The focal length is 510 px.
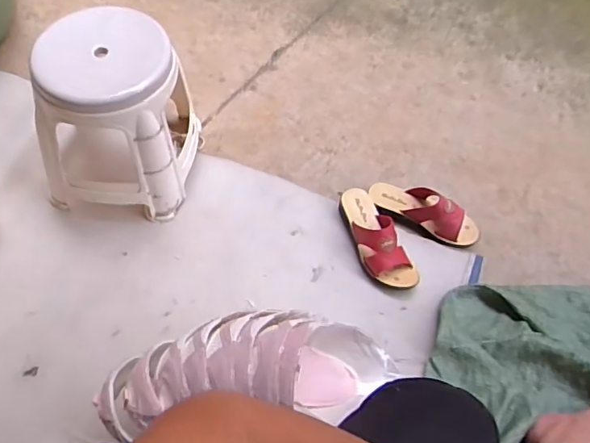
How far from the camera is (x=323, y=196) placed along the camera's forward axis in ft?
3.728

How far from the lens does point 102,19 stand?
88.5 cm

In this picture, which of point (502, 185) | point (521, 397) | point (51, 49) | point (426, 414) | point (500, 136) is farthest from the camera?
point (500, 136)

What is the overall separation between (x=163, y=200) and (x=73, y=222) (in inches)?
7.66

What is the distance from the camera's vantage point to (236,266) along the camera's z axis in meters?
1.035

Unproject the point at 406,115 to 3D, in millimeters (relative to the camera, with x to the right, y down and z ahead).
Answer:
(265, -259, 1313)

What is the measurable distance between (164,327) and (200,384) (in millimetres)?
325

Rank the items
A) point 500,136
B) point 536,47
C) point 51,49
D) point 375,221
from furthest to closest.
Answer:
point 536,47 → point 500,136 → point 375,221 → point 51,49

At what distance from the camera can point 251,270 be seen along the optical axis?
103.3cm

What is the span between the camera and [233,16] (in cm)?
144.0

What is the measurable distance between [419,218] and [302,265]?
273 mm

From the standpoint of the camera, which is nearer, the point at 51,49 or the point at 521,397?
the point at 51,49

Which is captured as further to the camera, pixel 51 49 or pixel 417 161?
pixel 417 161

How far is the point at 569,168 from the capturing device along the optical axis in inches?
53.14

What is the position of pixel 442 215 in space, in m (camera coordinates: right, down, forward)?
(0.295, -0.012, 1.108)

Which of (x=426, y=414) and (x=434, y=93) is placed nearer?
(x=426, y=414)

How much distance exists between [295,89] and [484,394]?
2.658ft

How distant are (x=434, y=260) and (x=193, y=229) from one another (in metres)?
0.502

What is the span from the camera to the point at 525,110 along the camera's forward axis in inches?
55.99

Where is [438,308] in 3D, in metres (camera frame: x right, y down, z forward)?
(0.268, 0.168, 1.024)

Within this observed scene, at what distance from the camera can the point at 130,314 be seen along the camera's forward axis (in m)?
0.929

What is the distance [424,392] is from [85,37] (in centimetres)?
78.0

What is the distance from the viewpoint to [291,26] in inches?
57.13
